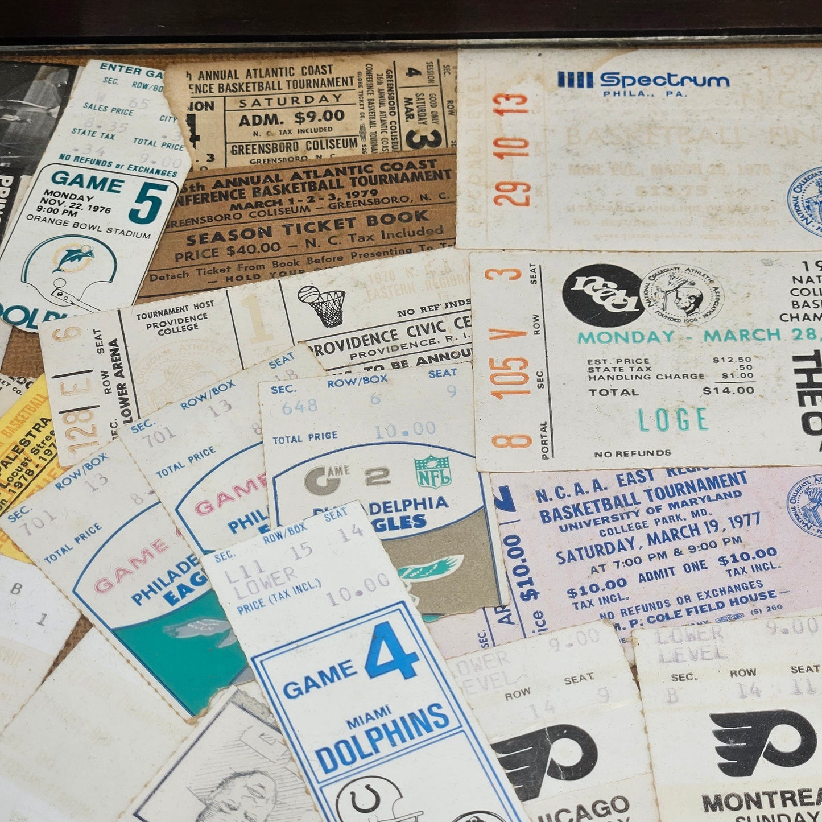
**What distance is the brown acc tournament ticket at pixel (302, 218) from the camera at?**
roughly 30.7 cm

